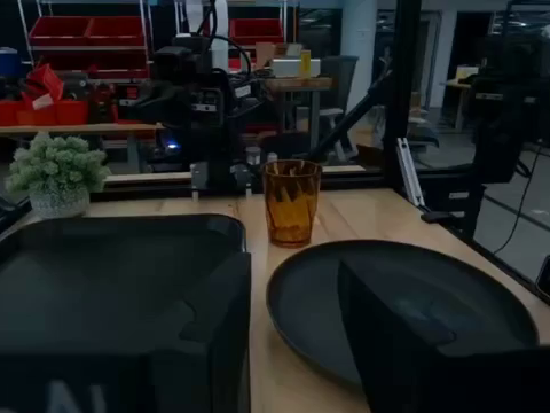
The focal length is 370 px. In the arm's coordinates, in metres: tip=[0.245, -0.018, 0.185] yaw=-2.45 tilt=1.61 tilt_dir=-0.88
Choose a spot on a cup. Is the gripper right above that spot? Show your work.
Cup: at (291, 177)
Going straight down, the gripper lands: below the picture
Offset right in the picture ≈ 0.020 m
Offset up in the picture ≈ 0.390 m
Picture right, in the arm's axes = (cos(yaw), sin(yaw)) = (cos(-2.45), sin(-2.45)) = (-0.770, -0.638)
Picture up, in the arm's axes = (-sin(yaw), cos(yaw)) = (0.638, -0.770)
Move = offset right × picture right + offset up × picture up = 0.020 × (-0.770, -0.638) + 0.390 × (0.638, -0.770) = (0.233, -0.313) m
New position = tip + move = (0.245, -0.018) + (0.233, -0.313) = (0.478, -0.331) m
Distance to move = √(0.233² + (-0.313)²) = 0.390 m
Lined up (within 0.02 m)? 0.390 ≥ 0.02, so no
